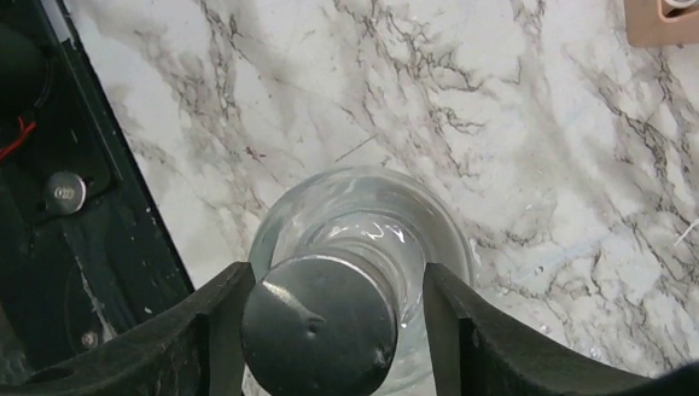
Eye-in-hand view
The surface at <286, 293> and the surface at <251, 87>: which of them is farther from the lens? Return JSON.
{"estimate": "surface at <251, 87>"}

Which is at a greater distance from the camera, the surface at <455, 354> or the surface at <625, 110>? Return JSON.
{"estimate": "surface at <625, 110>"}

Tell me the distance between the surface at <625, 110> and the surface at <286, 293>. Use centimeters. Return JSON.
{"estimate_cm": 29.6}

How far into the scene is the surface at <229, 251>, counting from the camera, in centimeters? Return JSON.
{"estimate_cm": 34.9}

